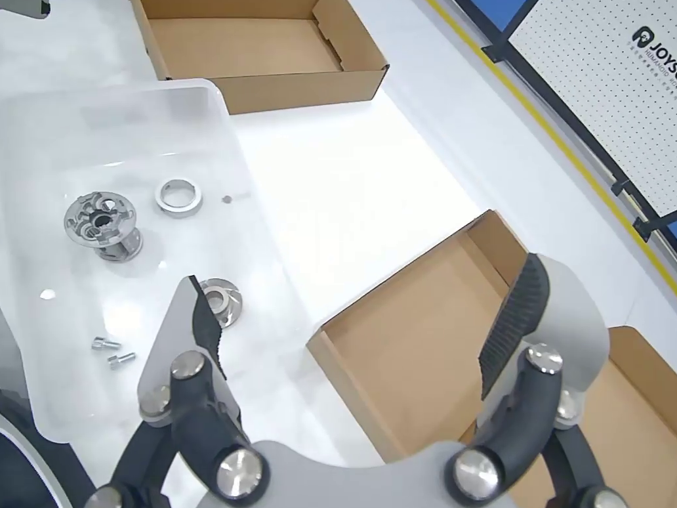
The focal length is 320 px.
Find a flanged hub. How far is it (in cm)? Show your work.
Location: (223, 297)
Endpoints: (215, 278), (235, 321)
Size in pixels = sqrt((235 - 215)^2 + (321 - 278)^2) = 47 px
Actual size ≈ 5.0 cm
Distance = focal length * actual size / size in pixels = 320 * 5.0 / 47 = 34.0 cm
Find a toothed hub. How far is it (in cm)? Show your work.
Location: (102, 222)
Endpoints: (72, 203), (141, 243)
Size in pixels = sqrt((141 - 72)^2 + (243 - 203)^2) = 80 px
Actual size ≈ 6.9 cm
Distance = focal length * actual size / size in pixels = 320 * 6.9 / 80 = 27.6 cm
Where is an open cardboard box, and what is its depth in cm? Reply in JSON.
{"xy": [250, 42], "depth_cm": 49.1}
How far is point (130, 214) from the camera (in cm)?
29.3
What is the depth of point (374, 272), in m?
0.409
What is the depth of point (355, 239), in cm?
41.7
